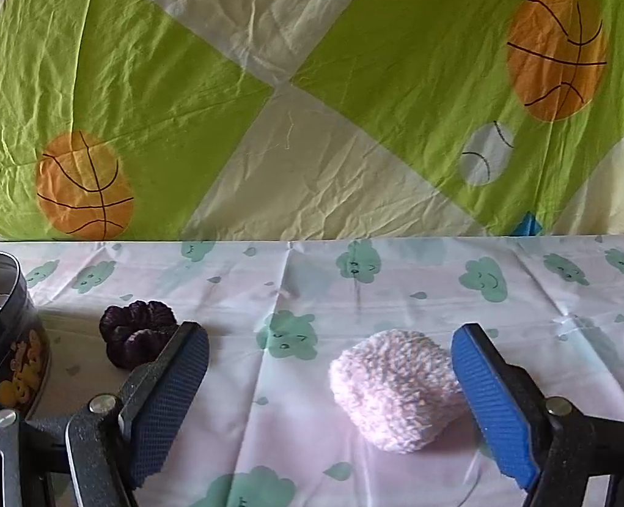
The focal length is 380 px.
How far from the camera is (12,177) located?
0.365 meters

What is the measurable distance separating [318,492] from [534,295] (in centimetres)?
24.5

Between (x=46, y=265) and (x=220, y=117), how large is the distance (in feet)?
0.972

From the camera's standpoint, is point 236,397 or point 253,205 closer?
point 236,397

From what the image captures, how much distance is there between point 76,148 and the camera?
0.348 m

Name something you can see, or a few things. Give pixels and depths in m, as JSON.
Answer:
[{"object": "purple scrunchie", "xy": [137, 333], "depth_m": 0.239}, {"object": "fluffy pink sock", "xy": [395, 390], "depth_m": 0.174}, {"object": "cloud-print sheet", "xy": [600, 332], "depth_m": 0.229}]

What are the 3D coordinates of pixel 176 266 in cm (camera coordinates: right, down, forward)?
(-14.3, 1.6, 37.9)

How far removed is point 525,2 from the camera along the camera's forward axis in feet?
0.888

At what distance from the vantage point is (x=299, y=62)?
1.027 feet

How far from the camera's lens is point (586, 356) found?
0.693 ft

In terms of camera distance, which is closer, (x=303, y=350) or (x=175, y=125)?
(x=303, y=350)

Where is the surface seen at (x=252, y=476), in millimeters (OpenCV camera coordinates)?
(-32, 115, 168)

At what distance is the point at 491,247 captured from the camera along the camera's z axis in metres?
0.367

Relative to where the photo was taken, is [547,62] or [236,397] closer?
[236,397]

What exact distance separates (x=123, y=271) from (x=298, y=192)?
213mm

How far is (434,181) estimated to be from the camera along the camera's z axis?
375 millimetres

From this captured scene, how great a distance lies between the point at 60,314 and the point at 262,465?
0.834 ft

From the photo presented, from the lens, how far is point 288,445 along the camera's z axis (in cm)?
18.6
